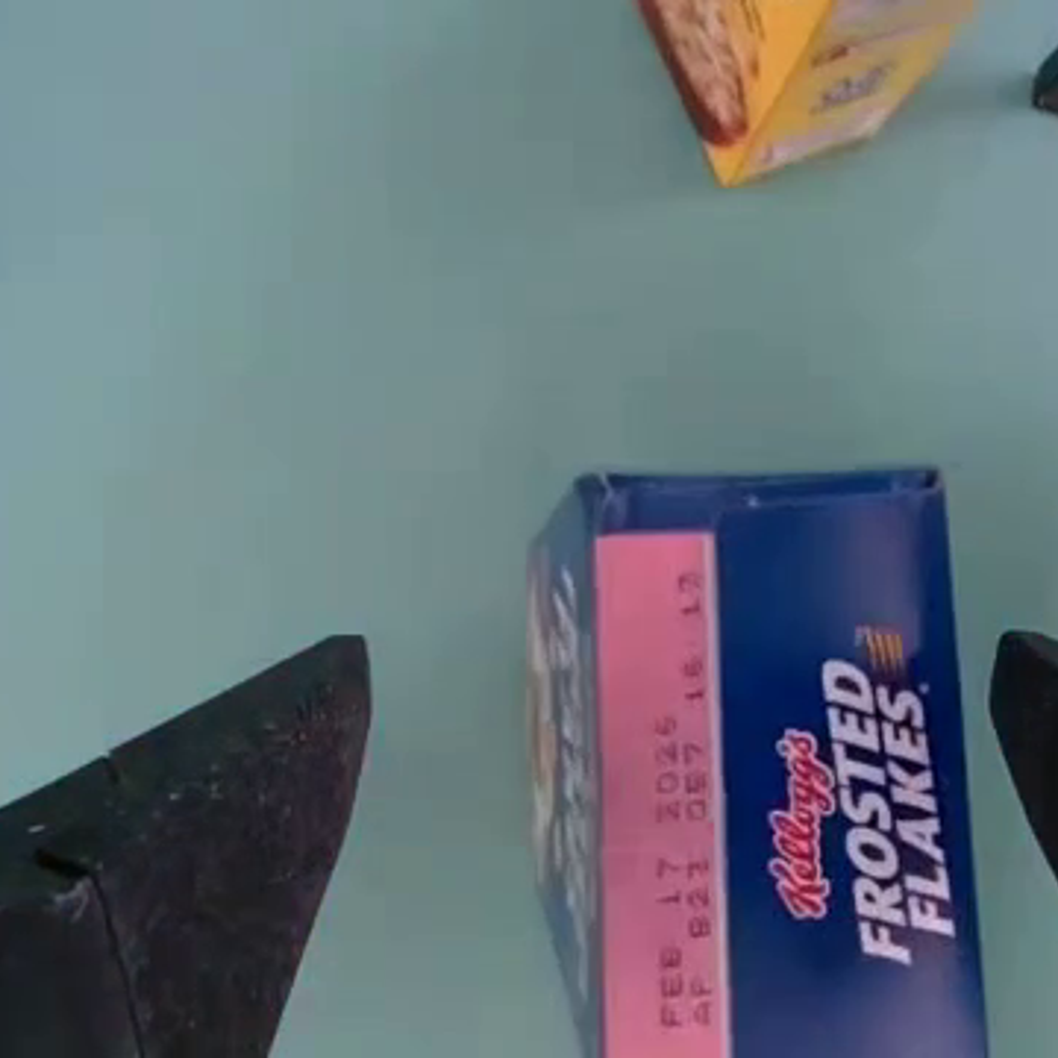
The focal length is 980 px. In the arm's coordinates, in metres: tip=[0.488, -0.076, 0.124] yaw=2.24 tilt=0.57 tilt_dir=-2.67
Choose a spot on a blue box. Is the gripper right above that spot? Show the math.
Blue box: pixel (768, 768)
Going straight down, the gripper lands at: (737, 684)
Error right in the image ~ 0.000 m
Error up in the image ~ -0.009 m
Image right, in the arm's axes = (cos(yaw), sin(yaw)) = (cos(2.24), sin(2.24)) = (-0.620, 0.784)
Image up, in the arm's axes = (-sin(yaw), cos(yaw)) = (-0.784, -0.620)
Move = error right * image right + error up * image up = 0.000 * (-0.620, 0.784) + (-0.009) * (-0.784, -0.620) = (0.007, 0.006) m
New position = tip + move = (0.488, -0.076) + (0.007, 0.006) = (0.495, -0.070) m
Length of the move = sqrt(0.007**2 + 0.006**2) = 0.009 m
Lined up (within 0.02 m)? 0.009 < 0.02, so yes
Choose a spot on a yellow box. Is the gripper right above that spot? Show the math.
Yellow box: pixel (806, 72)
Going straight down, the gripper lands at: (737, 684)
Error right in the image ~ 0.029 m
Error up in the image ~ 0.122 m
Image right, in the arm's axes = (cos(yaw), sin(yaw)) = (cos(2.24), sin(2.24)) = (-0.620, 0.784)
Image up, in the arm's axes = (-sin(yaw), cos(yaw)) = (-0.784, -0.620)
Move = error right * image right + error up * image up = 0.029 * (-0.620, 0.784) + 0.122 * (-0.784, -0.620) = (-0.114, -0.053) m
New position = tip + move = (0.488, -0.076) + (-0.114, -0.053) = (0.374, -0.129) m
Length of the move = sqrt((-0.114)**2 + (-0.053)**2) = 0.126 m
Lined up (within 0.02 m)? 0.126 >= 0.02, so no
